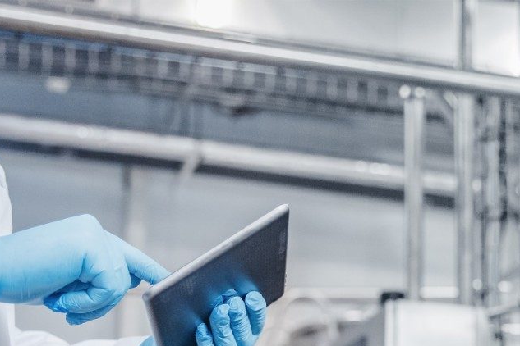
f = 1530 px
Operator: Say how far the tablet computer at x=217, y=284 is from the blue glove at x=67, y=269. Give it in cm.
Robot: 16 centimetres
